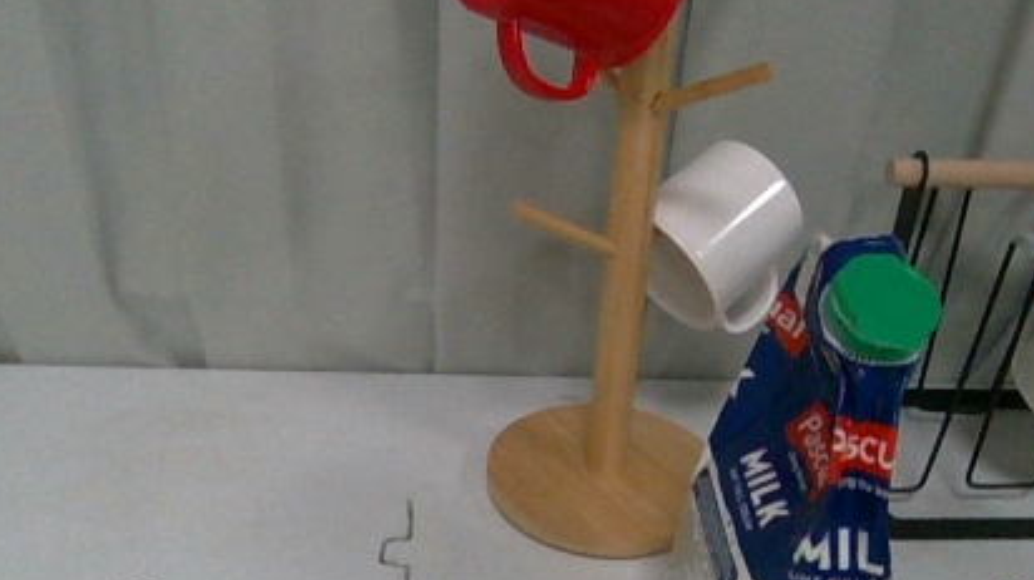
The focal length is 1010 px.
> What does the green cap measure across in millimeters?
32
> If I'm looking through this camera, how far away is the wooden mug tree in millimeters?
524
